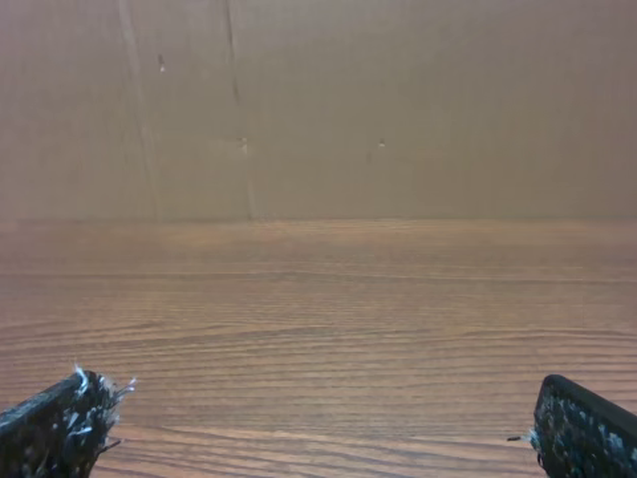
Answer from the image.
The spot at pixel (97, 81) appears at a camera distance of 23 in.
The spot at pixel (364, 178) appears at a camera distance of 24 in.
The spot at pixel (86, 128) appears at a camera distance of 25 in.
